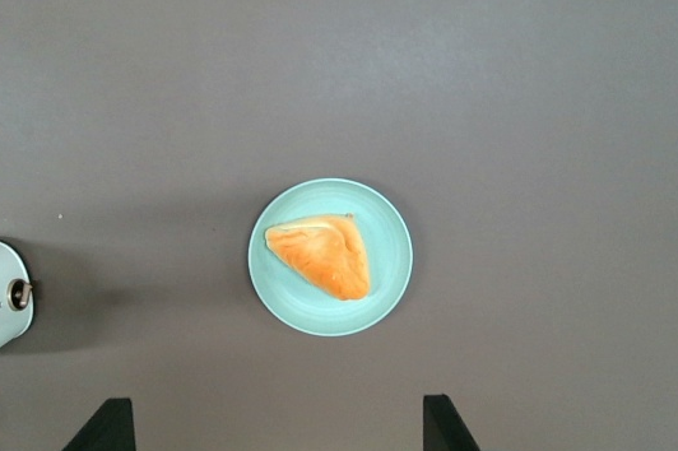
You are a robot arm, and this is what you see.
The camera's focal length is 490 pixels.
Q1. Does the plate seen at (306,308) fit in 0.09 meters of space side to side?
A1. no

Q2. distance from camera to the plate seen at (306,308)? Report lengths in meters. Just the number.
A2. 0.622

